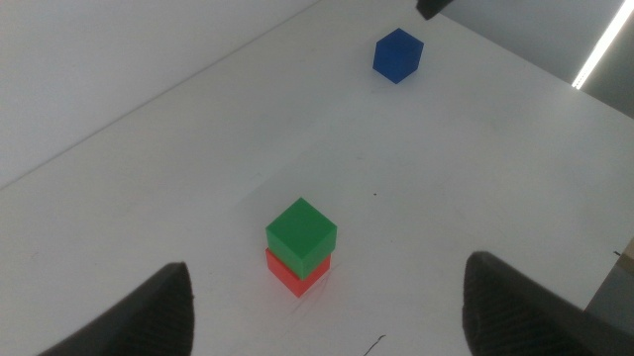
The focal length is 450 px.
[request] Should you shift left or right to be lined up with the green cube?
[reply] Left
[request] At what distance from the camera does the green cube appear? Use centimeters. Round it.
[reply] ~44 centimetres
